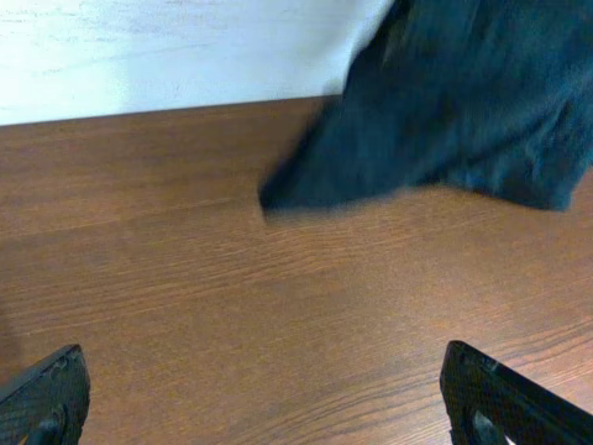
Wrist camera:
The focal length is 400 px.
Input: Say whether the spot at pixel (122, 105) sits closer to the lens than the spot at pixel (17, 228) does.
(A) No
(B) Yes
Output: (A)
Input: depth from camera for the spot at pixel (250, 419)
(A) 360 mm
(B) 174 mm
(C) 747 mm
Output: (A)
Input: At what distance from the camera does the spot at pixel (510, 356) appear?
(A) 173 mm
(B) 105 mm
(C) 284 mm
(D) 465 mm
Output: (D)
